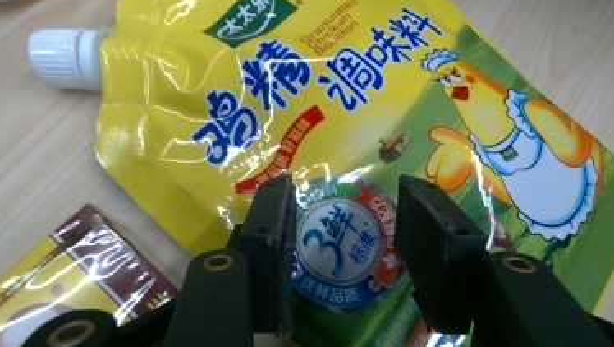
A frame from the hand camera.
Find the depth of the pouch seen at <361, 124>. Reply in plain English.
About 4.7 inches from the camera.
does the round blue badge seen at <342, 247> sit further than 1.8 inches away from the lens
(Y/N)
Y
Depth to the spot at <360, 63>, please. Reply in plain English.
The depth is 5.0 inches.
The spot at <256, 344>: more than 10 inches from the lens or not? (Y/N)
N
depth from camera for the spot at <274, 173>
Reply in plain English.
The depth is 4.6 inches.
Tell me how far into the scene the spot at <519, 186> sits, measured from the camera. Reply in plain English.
About 4.6 inches from the camera.
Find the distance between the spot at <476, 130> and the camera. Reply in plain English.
4.8 inches, roughly.
